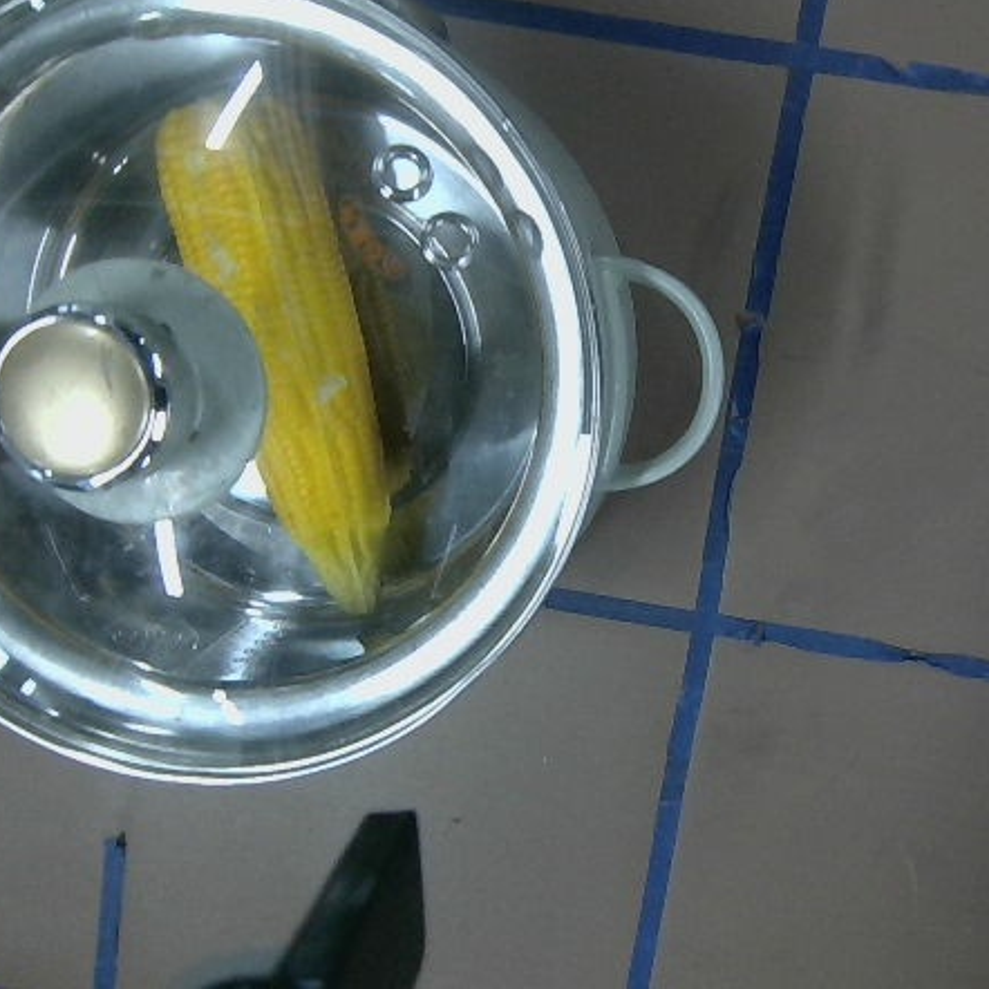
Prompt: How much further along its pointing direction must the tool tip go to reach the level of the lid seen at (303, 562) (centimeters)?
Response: 22.7

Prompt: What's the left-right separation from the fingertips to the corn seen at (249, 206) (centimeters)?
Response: 14.5 left

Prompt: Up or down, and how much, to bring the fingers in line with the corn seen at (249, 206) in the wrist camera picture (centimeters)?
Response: 11.7 up

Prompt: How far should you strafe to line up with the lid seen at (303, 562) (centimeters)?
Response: 14.3 left

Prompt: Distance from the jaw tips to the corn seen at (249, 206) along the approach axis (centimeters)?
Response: 19.4

